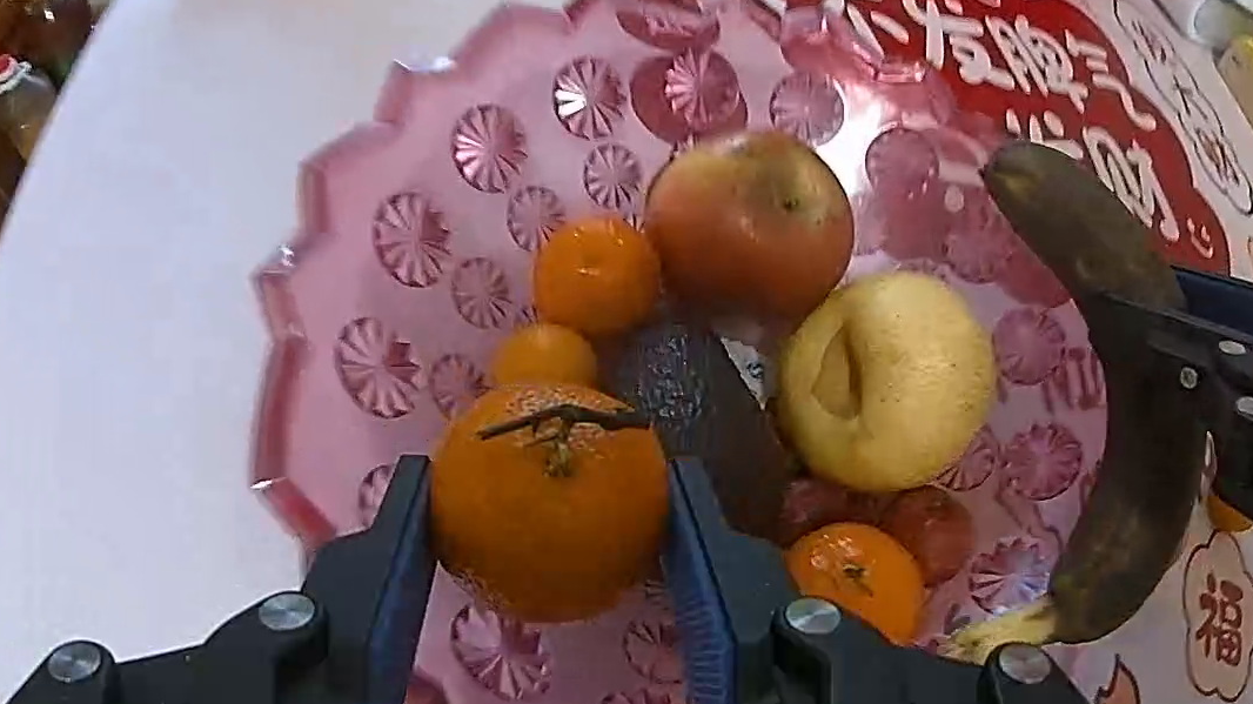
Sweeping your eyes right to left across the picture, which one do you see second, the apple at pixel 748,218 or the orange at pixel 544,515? the orange
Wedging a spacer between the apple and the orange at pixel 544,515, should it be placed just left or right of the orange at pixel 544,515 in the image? right
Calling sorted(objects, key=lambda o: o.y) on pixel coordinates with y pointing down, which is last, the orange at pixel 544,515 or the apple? the orange
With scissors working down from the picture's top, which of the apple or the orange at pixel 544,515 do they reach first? the apple
